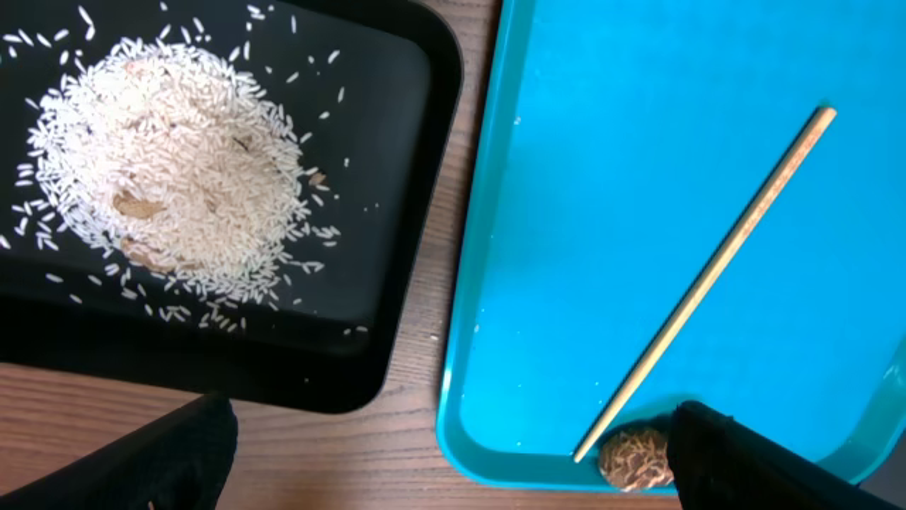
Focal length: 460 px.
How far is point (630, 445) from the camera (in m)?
0.277
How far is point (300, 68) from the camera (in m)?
0.204
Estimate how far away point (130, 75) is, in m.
0.196
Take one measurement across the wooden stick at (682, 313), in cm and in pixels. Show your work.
True size ~ 24.2 cm
Edge pixels: (577, 462), (829, 108)
Size in pixels = sqrt((829 - 577)**2 + (462 - 108)**2) = 435 px
